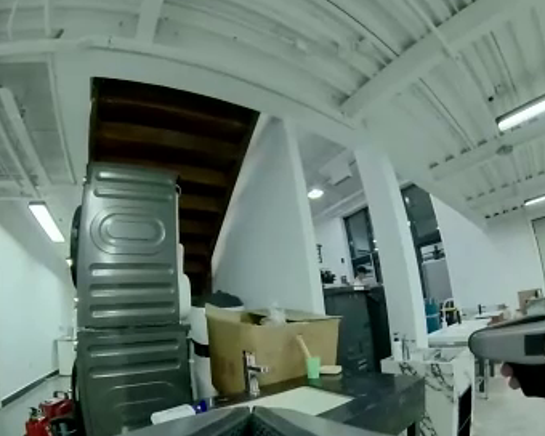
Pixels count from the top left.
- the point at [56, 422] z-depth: 0.73 m
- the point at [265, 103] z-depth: 1.82 m
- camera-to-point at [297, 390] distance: 0.81 m
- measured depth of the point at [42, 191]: 2.10 m
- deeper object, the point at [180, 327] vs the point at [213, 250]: the point at [213, 250]
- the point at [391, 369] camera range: 1.24 m
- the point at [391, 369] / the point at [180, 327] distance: 1.29 m
